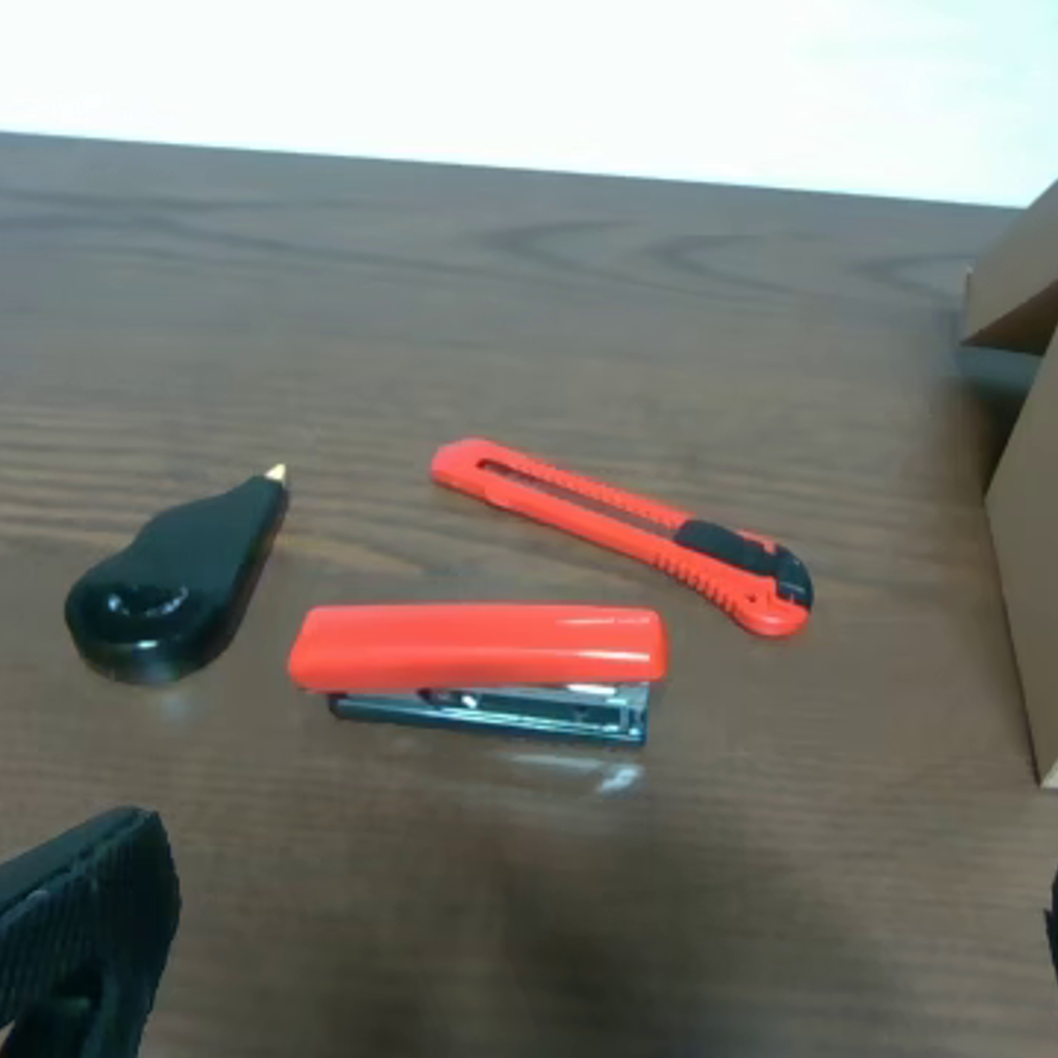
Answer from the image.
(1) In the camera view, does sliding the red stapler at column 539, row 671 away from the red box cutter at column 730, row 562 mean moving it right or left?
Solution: Left
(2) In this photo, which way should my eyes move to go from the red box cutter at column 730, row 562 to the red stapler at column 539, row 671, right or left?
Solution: Left
